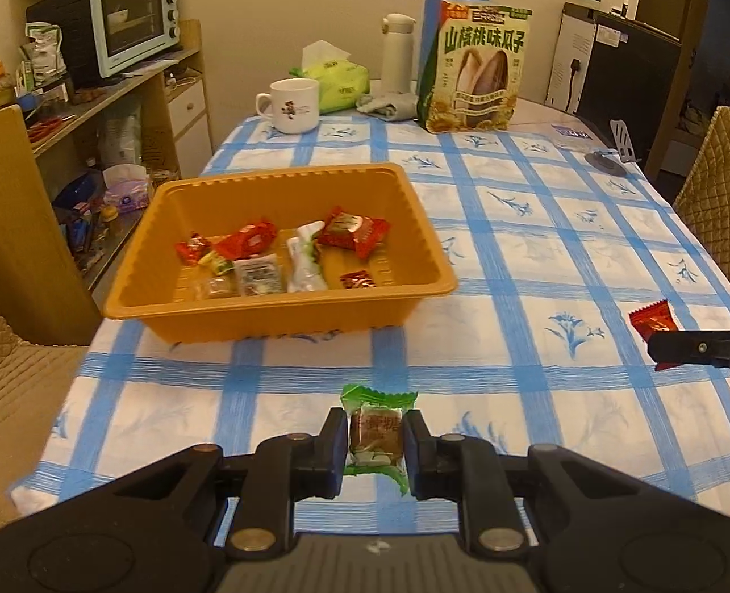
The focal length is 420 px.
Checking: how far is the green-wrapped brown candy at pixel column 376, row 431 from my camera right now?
13 cm
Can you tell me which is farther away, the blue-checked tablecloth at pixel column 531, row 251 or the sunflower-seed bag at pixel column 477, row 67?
the sunflower-seed bag
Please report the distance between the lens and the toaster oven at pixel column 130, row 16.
91 cm
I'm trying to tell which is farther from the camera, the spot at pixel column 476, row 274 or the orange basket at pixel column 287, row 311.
the spot at pixel column 476, row 274
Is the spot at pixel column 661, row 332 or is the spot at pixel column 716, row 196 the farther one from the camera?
the spot at pixel column 716, row 196
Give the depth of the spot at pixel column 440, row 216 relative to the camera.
51 cm
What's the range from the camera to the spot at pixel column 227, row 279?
39 cm
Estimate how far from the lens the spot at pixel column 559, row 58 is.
114 cm
